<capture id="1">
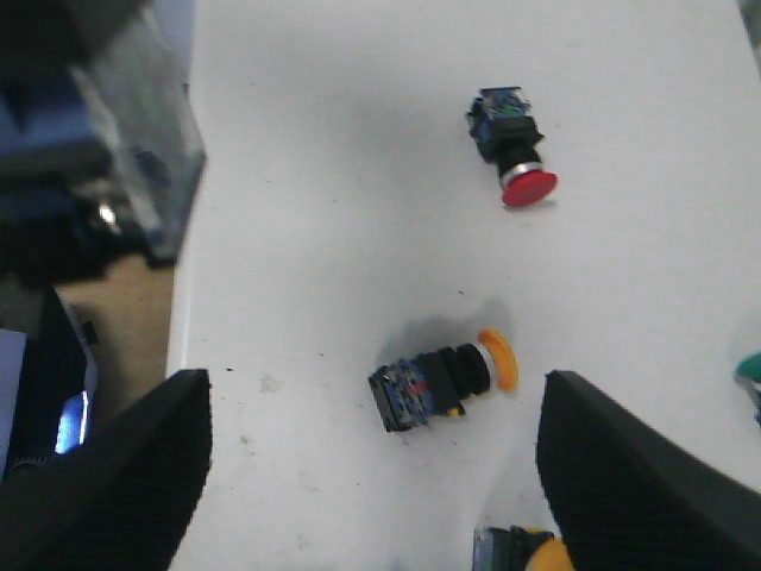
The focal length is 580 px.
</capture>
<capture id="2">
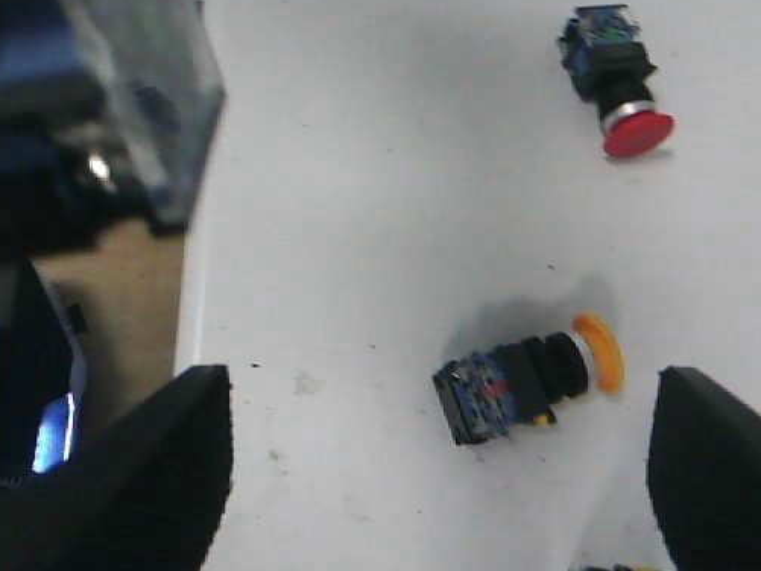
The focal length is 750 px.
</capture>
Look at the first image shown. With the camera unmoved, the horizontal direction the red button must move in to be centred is left.
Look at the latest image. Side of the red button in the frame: right.
